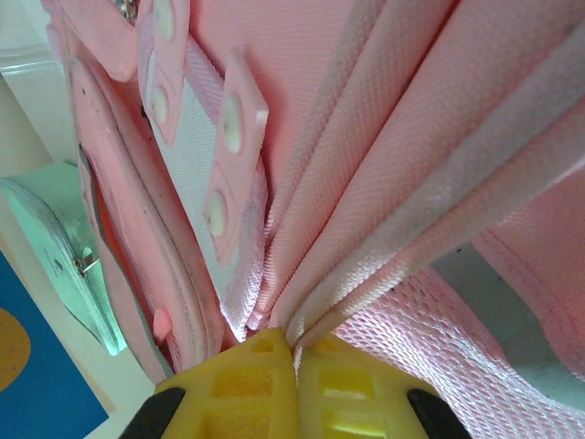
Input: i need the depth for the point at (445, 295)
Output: The point at (445, 295) sits about 4.1in away.
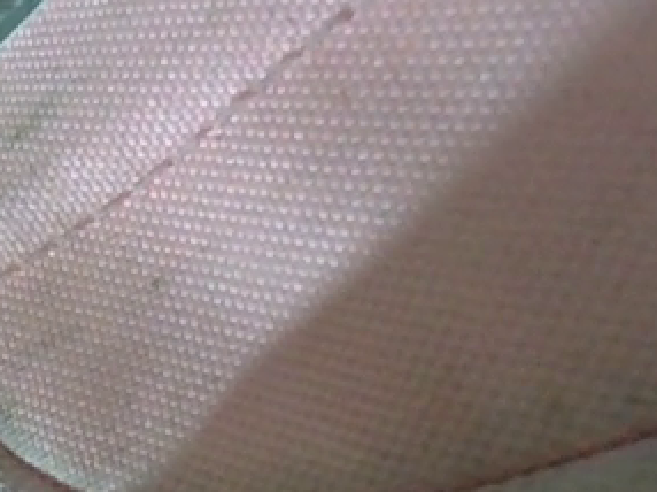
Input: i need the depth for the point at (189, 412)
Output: The point at (189, 412) sits about 2.8in away.
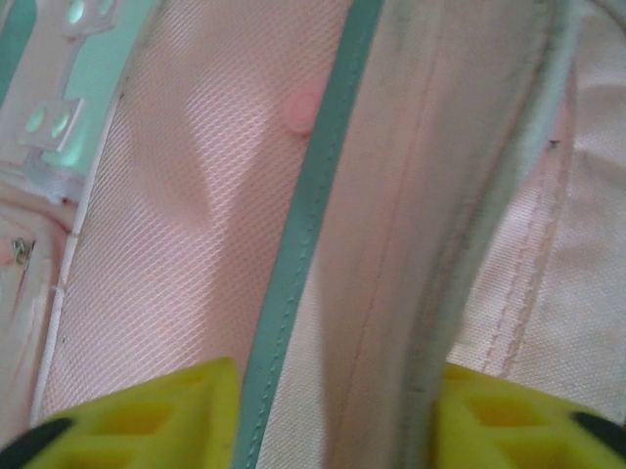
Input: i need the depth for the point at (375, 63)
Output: The point at (375, 63) sits about 3.9in away.
